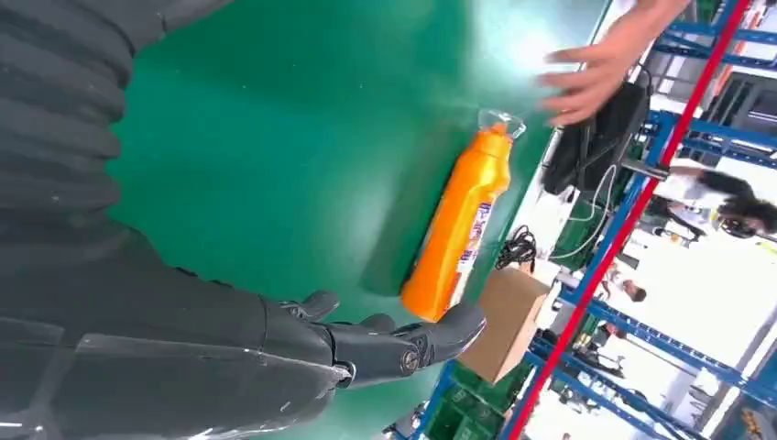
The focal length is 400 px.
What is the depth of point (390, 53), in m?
0.36
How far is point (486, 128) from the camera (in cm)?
50.9
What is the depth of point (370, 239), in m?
0.47
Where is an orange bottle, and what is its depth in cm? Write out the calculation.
Pixel: (432, 291)
Opposite edges: (439, 205), (485, 225)
Apparent span = √((485 − 439)² + (225 − 205)²) = 50 px
Physical span ≈ 7.0 cm
Depth = focal length × physical span ÷ apparent span = 400 × 7.0 ÷ 50 = 56.0 cm
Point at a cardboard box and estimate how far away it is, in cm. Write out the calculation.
Pixel: (513, 295)
Opposite edges: (484, 380), (522, 272)
Apparent span = √((522 − 484)² + (380 − 272)²) = 114 px
Physical span ≈ 25.1 cm
Depth = focal length × physical span ÷ apparent span = 400 × 25.1 ÷ 114 = 88.1 cm
